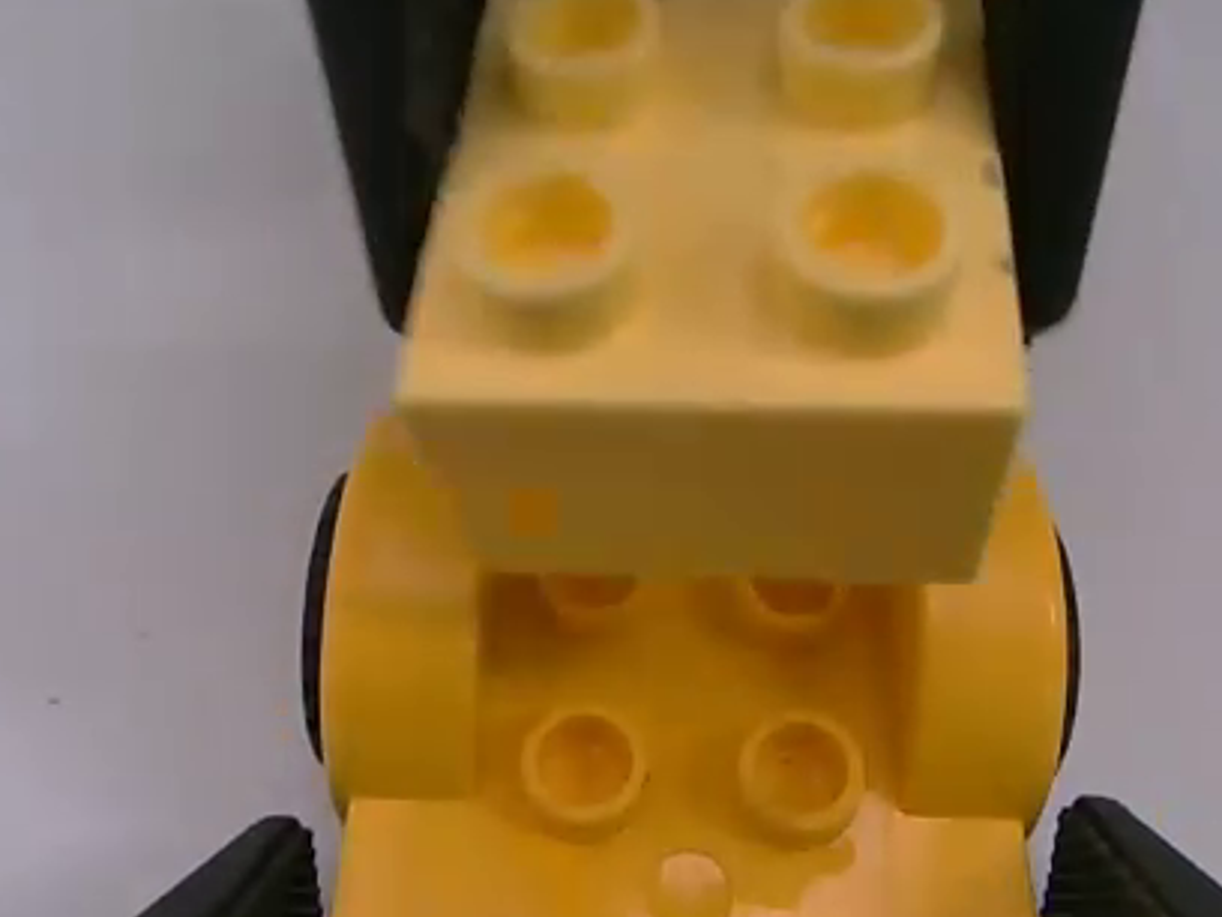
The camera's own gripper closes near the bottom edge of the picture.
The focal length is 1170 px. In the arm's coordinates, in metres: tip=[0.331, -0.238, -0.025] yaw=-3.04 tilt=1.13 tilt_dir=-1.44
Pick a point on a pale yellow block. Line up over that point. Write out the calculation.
Pale yellow block: pixel (714, 295)
Going straight down, the gripper lands at: (684, 876)
Error right in the picture: about 0.004 m
Error up in the picture: about 0.014 m
Picture right, in the arm's axes = (cos(yaw), sin(yaw)) = (cos(-3.04), sin(-3.04)) = (-0.995, -0.101)
Picture up, in the arm's axes = (-sin(yaw), cos(yaw)) = (0.101, -0.995)
Move = error right * picture right + error up * picture up = 0.004 * (-0.995, -0.101) + 0.014 * (0.101, -0.995) = (-0.003, -0.014) m
New position = tip + move = (0.331, -0.238) + (-0.003, -0.014) = (0.328, -0.252) m
Distance to move = sqrt((-0.003)^2 + (-0.014)^2) = 0.014 m
Lined up to begin with (within 0.02 m)? 0.014 < 0.02, so yes
